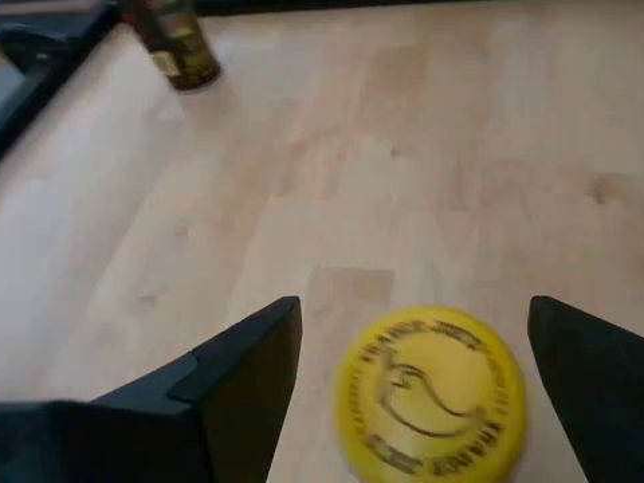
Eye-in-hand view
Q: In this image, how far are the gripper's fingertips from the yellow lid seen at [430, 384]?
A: About 1.6 cm
